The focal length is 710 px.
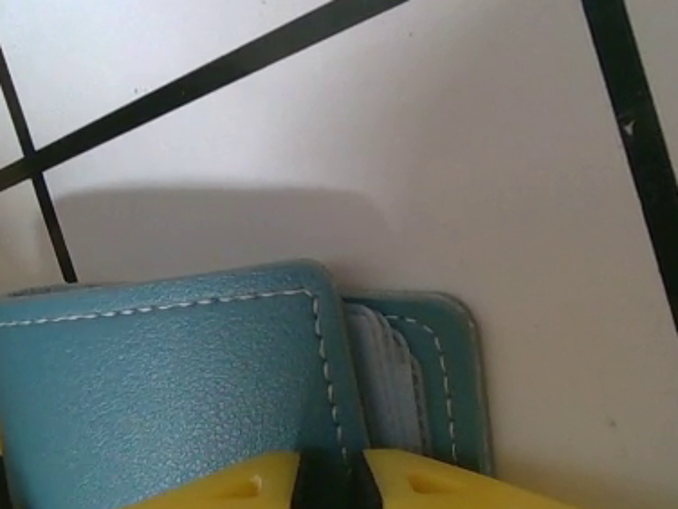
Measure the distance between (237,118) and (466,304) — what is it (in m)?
0.041

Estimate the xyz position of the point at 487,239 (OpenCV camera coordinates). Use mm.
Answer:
(17, -2, 83)

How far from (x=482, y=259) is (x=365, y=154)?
0.020 meters

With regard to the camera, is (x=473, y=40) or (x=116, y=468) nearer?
(x=473, y=40)

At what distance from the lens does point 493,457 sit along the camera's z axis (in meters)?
0.090

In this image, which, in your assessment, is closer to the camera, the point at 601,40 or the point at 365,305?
the point at 601,40

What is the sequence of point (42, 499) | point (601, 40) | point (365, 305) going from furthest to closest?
point (42, 499), point (365, 305), point (601, 40)

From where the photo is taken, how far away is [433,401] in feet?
0.293

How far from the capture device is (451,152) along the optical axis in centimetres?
8.3

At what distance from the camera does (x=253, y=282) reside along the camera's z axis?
9.1cm

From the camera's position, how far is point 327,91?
9.0cm

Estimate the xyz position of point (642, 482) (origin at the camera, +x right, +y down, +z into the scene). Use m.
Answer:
(0.034, 0.025, 0.081)

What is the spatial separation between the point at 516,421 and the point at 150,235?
0.063m

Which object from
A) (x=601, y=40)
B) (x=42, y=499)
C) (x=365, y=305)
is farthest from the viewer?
(x=42, y=499)

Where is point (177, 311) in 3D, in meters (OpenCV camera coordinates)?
(-0.022, 0.008, 0.095)

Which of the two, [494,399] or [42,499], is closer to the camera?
[494,399]

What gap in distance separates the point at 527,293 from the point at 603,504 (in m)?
0.026

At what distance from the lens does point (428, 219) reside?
8.7 cm

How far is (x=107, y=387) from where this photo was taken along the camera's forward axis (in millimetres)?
102

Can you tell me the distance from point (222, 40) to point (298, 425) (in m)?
0.053

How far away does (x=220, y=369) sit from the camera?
3.74 inches

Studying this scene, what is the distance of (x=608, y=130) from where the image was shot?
73 millimetres

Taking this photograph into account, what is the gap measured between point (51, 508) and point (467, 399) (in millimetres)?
69
